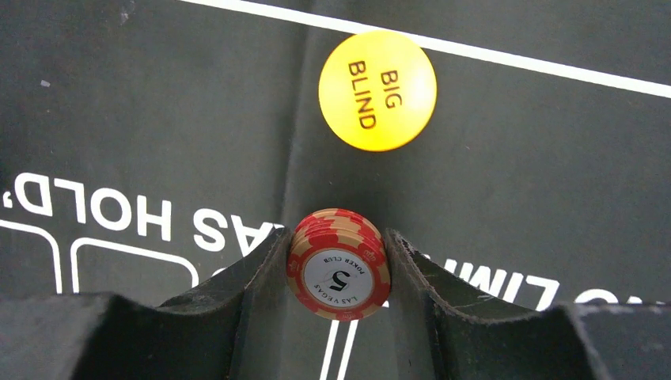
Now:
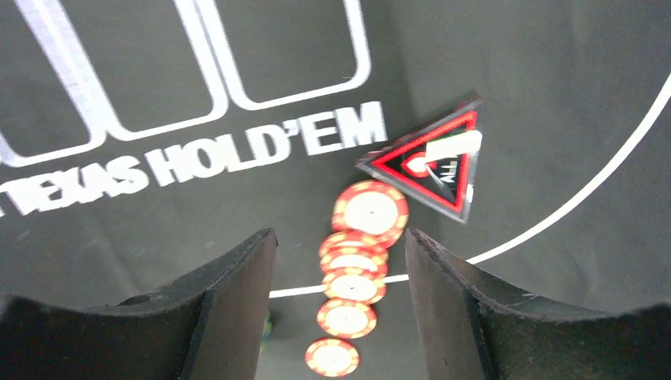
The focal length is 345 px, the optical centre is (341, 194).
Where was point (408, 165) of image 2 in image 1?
out of view
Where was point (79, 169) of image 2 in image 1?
out of view
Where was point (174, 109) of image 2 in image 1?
out of view
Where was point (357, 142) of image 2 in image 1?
out of view
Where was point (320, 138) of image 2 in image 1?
out of view
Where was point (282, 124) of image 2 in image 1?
out of view
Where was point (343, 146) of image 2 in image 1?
out of view
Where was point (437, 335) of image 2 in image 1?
on the gripper
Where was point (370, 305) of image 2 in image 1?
out of view
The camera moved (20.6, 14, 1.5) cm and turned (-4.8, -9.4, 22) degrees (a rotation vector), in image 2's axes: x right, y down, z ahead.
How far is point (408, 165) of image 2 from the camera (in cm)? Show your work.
Same point in image 1: out of view, so can't triangulate
Depth ≈ 18.5 cm
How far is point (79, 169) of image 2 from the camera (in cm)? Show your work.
Same point in image 1: out of view, so can't triangulate
Depth ≈ 21.1 cm
